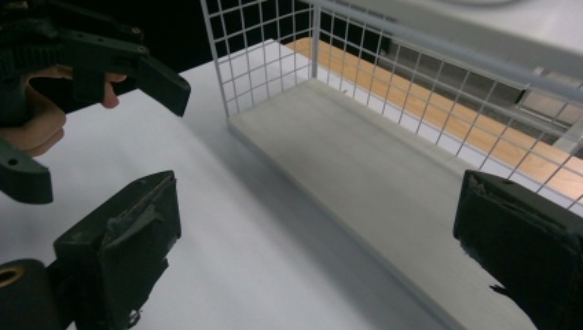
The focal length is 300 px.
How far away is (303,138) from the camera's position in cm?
35.5

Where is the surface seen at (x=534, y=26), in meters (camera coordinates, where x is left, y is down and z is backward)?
(-0.091, -0.051, -0.111)

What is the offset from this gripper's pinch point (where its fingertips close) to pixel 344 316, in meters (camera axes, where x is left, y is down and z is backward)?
(-0.033, 0.112, -0.120)

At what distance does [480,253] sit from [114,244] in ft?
0.297

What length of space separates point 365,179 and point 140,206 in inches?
10.27

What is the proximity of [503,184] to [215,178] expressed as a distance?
0.958 feet

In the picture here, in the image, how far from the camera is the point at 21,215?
0.305m

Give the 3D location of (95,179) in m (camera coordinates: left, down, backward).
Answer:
(0.221, 0.017, -0.336)

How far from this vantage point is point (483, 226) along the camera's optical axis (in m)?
0.079

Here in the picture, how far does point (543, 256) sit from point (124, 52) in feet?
0.736

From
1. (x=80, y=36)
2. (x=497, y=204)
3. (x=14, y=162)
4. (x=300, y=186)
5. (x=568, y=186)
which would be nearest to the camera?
(x=497, y=204)

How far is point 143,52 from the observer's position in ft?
0.638

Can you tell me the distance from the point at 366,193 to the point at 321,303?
0.367 feet

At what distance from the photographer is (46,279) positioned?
54mm

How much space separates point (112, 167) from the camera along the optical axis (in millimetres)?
349

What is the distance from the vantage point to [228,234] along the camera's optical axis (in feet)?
0.936

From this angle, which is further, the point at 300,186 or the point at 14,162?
the point at 300,186

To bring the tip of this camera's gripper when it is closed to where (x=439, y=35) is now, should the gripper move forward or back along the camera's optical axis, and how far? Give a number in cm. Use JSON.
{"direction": "forward", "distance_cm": 2.0}

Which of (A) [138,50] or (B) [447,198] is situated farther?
(B) [447,198]

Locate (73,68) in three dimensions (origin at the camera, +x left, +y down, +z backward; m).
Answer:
(0.138, -0.061, -0.188)

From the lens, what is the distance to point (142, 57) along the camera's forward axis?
194 mm

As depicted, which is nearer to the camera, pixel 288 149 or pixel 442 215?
pixel 442 215

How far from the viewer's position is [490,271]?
7.9cm

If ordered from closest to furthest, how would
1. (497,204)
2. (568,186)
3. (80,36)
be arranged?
1. (497,204)
2. (80,36)
3. (568,186)

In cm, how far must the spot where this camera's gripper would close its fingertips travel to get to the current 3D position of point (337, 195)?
18.8

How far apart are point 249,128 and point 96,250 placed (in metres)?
0.320

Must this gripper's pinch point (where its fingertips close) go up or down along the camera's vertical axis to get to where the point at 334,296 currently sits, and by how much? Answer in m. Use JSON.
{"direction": "down", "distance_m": 0.101}
